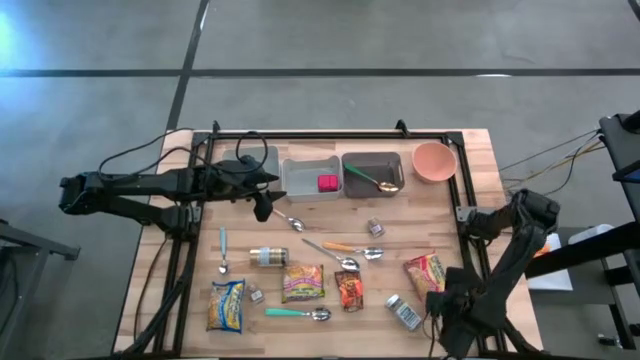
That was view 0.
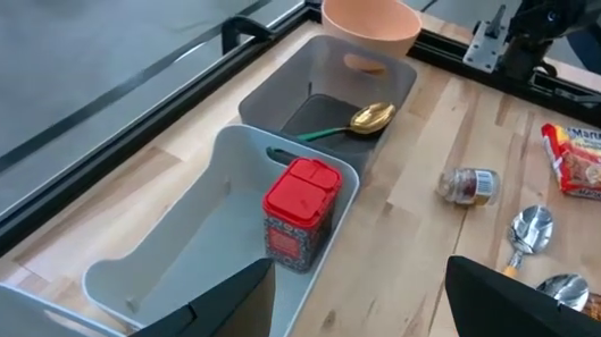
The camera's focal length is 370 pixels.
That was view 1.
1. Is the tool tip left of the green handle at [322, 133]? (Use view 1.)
No.
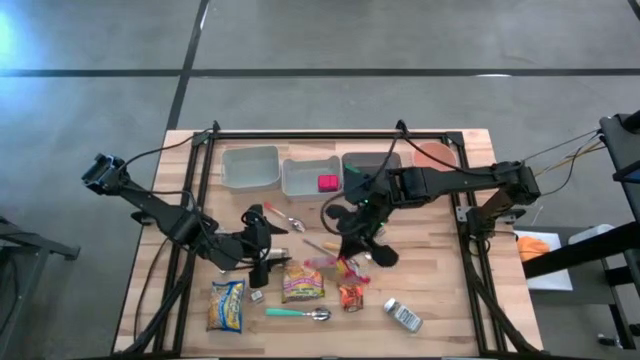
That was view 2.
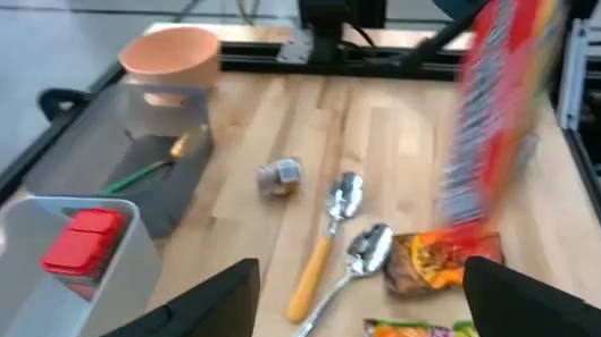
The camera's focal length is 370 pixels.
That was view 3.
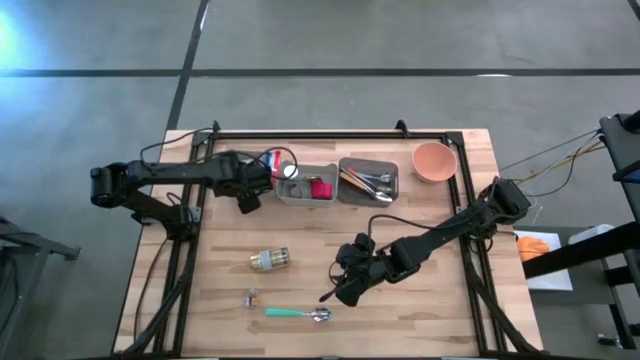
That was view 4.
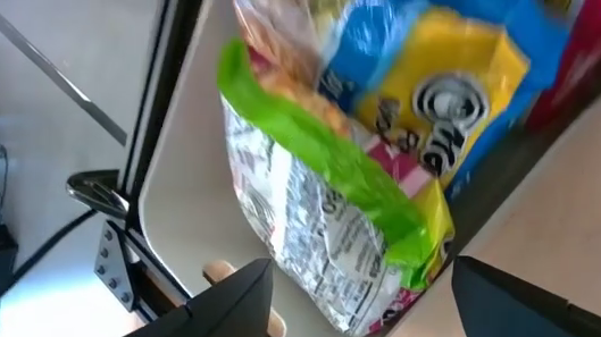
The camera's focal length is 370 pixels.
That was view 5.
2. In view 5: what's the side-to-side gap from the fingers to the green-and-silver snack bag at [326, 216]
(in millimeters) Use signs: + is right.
-11
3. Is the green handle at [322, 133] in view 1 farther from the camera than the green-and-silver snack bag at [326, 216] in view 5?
Yes.
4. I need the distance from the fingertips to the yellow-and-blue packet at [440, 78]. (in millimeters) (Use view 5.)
61
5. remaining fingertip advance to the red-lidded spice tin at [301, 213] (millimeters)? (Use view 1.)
168
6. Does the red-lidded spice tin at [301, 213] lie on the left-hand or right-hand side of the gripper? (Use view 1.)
left
